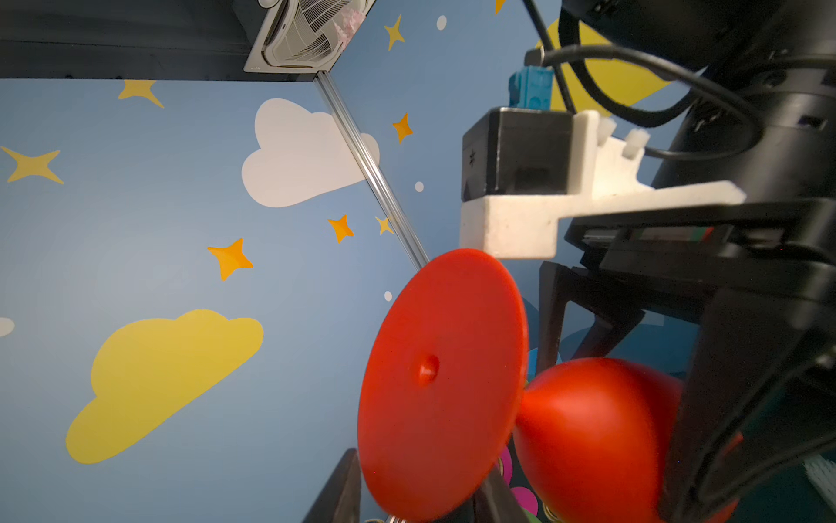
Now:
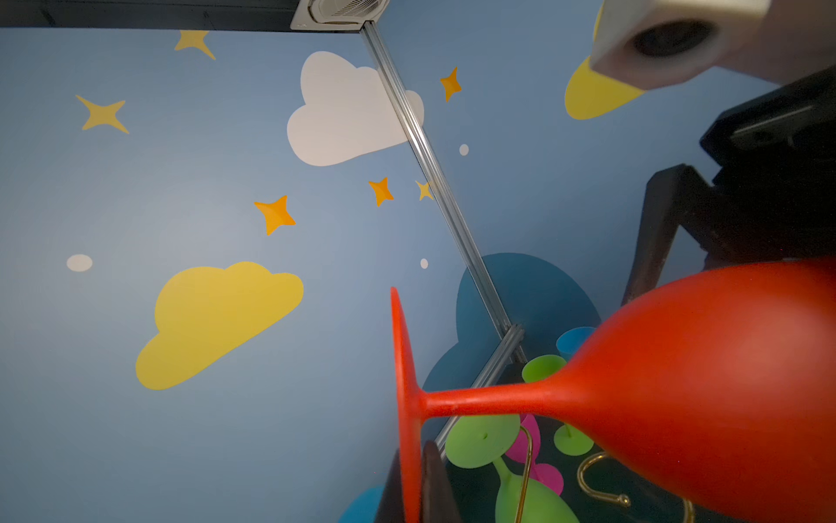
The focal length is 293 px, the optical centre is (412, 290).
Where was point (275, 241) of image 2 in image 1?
[230, 285]
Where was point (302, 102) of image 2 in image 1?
[257, 147]
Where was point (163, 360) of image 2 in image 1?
[100, 427]
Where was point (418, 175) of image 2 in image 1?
[377, 211]
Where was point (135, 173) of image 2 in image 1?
[69, 225]
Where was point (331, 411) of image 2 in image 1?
[296, 461]
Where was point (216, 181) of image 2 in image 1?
[163, 229]
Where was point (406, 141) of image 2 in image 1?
[364, 180]
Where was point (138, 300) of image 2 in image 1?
[70, 363]
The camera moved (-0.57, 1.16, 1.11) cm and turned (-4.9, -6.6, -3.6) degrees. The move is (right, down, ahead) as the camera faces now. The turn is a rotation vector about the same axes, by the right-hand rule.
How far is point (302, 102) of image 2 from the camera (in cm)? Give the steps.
Same point in image 1: (257, 147)
Lens distortion: small, but non-square pixels can throw off triangulation
Depth by eye ~ 58.3 cm
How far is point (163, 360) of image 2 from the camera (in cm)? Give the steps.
Same point in image 1: (100, 427)
Lens distortion: small, but non-square pixels can throw off triangulation
Depth by eye ~ 40.5 cm
